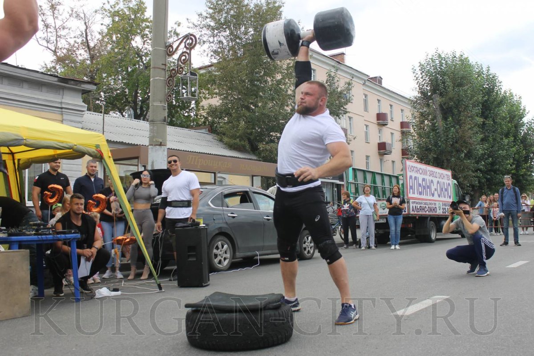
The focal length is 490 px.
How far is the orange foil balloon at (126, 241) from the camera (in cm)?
748.8
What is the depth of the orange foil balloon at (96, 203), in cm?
754.3
